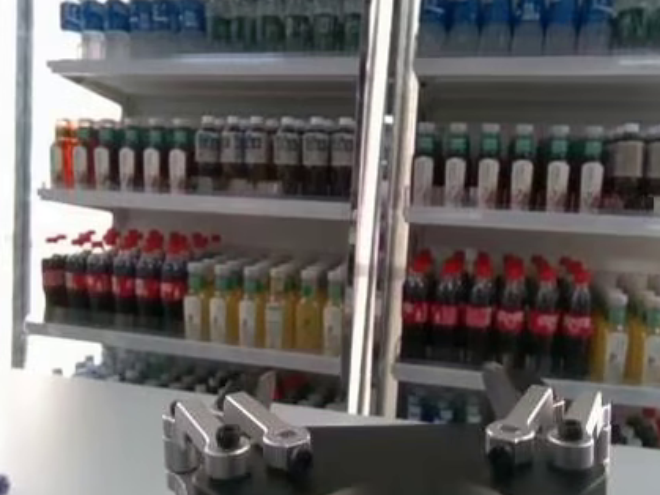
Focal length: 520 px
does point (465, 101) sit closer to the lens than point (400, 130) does no
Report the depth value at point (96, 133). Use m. From the viewpoint of this photo, point (96, 133) is 1.44m away.
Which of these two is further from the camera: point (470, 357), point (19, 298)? Of point (470, 357) and point (19, 298), the more remote from the camera is point (19, 298).
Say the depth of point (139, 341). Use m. Measured from the camera, point (139, 341) is 1.34m away.
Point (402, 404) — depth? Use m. The depth of point (402, 404) is 1.29m.
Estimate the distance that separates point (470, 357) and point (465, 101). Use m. The Euclidean distance from point (470, 357) to point (465, 101) measures 0.69m.
